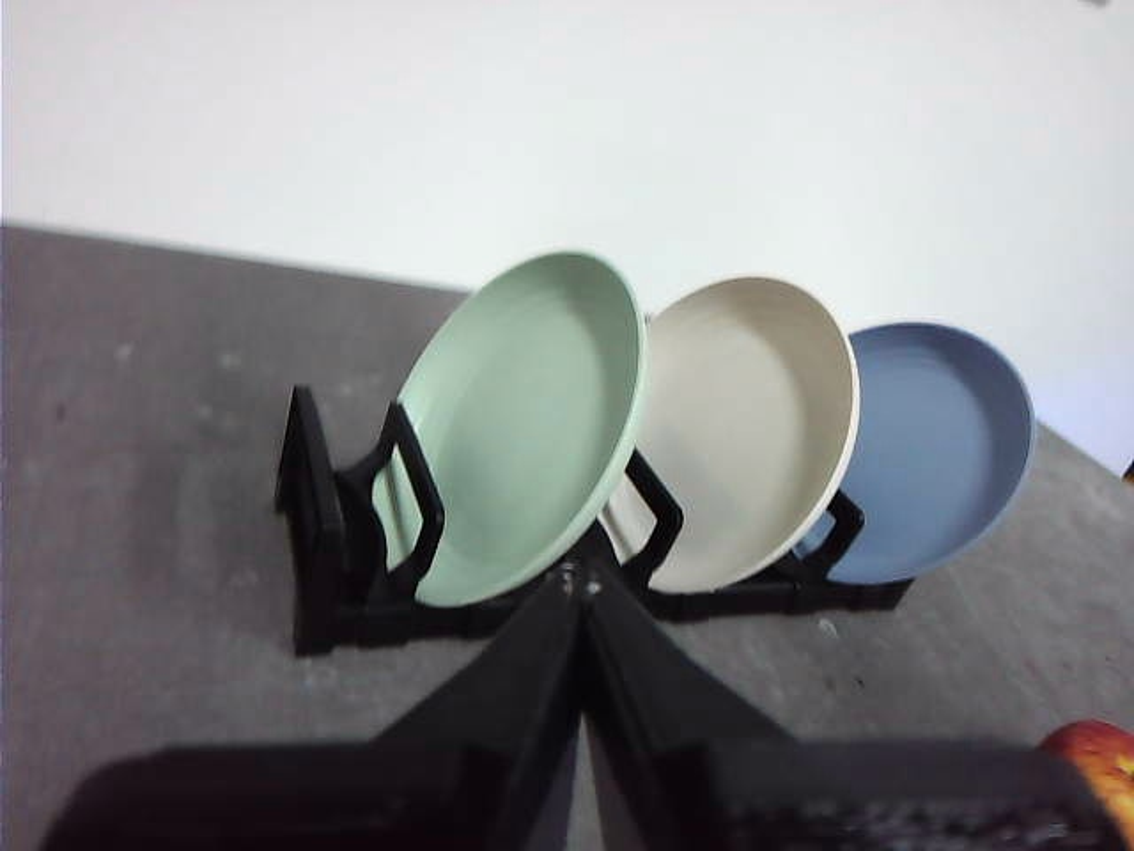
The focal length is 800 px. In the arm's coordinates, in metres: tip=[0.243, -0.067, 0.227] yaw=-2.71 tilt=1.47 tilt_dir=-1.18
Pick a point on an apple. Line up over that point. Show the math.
Apple: at (1101, 749)
Going straight down, the gripper lands: below the image
Gap right in the image ≈ 0.320 m
Gap up in the image ≈ 0.179 m
Image right, in the arm's axes = (cos(yaw), sin(yaw)) = (cos(-2.71), sin(-2.71)) = (-0.908, -0.418)
Image up, in the arm's axes = (-sin(yaw), cos(yaw)) = (0.418, -0.908)
Move = gap right × image right + gap up × image up = 0.320 × (-0.908, -0.418) + 0.179 × (0.418, -0.908) = (-0.216, -0.296) m
Target = tip + move = (0.243, -0.067) + (-0.216, -0.296) = (0.027, -0.363) m
Length of the move = √((-0.216)² + (-0.296)²) = 0.366 m
Already lined up (within 0.02 m)? 0.366 ≥ 0.02, so no
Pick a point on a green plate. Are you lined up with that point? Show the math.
Green plate: at (521, 398)
Going straight down, the gripper lands: below the image
Gap right in the image ≈ 0.000 m
Gap up in the image ≈ 0.295 m
Image right, in the arm's axes = (cos(yaw), sin(yaw)) = (cos(-2.71), sin(-2.71)) = (-0.908, -0.418)
Image up, in the arm's axes = (-sin(yaw), cos(yaw)) = (0.418, -0.908)
Move = gap right × image right + gap up × image up = 0.000 × (-0.908, -0.418) + 0.295 × (0.418, -0.908) = (0.123, -0.268) m
Target = tip + move = (0.243, -0.067) + (0.123, -0.268) = (0.366, -0.335) m
Length of the move = √(0.123² + (-0.268)²) = 0.295 m
Lined up (within 0.02 m)? 0.295 ≥ 0.02, so no
